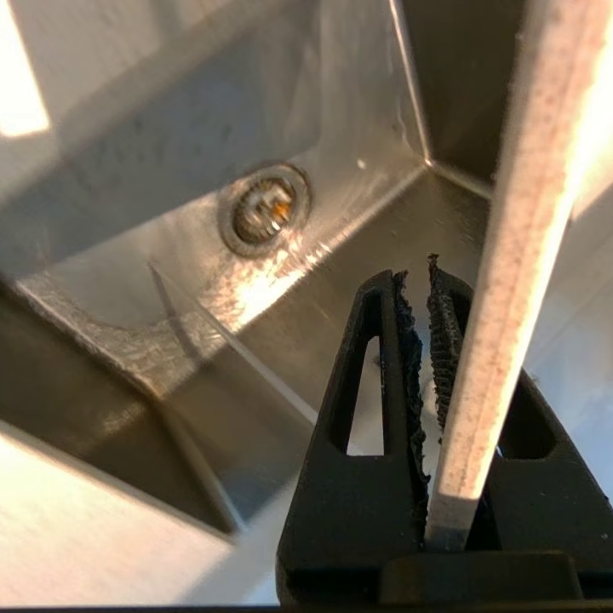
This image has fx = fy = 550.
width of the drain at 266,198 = 11.5cm
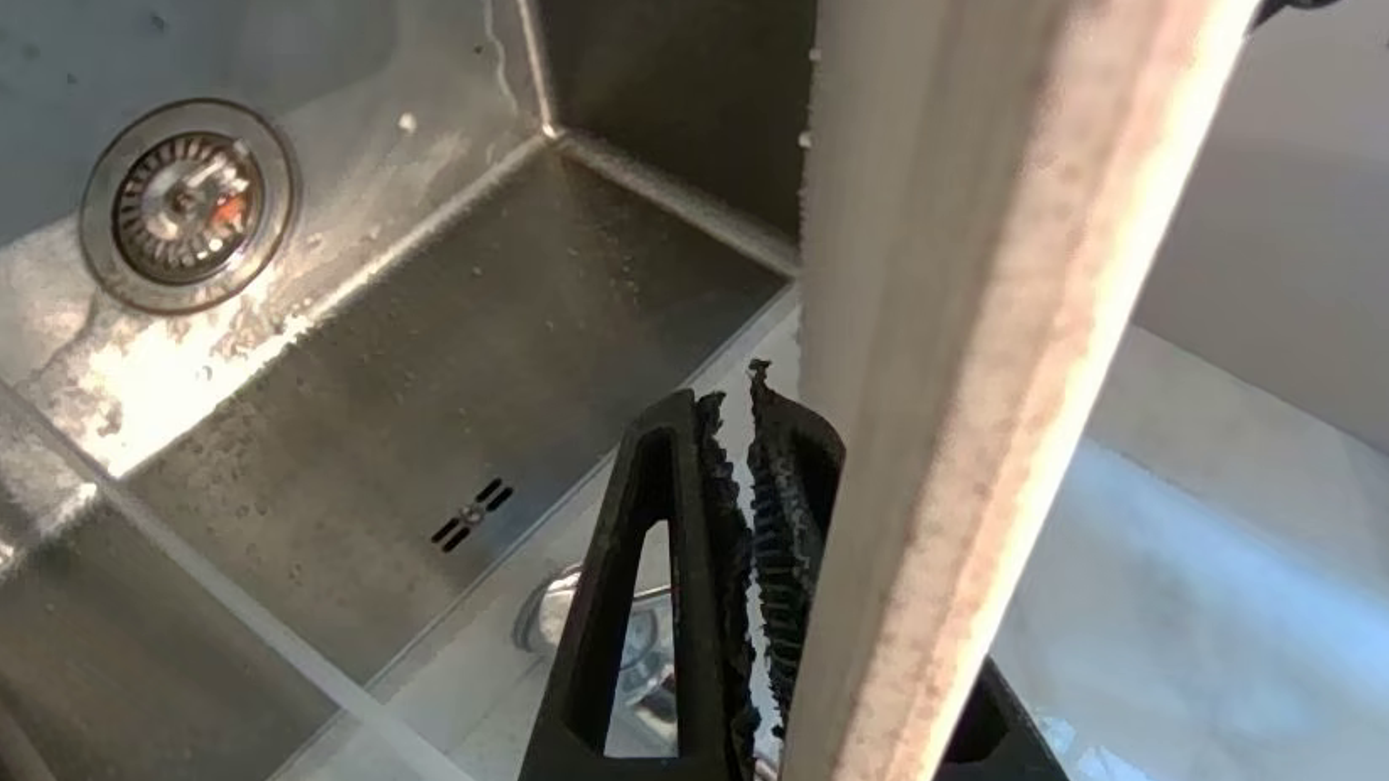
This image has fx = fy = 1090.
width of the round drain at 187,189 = 11.6cm
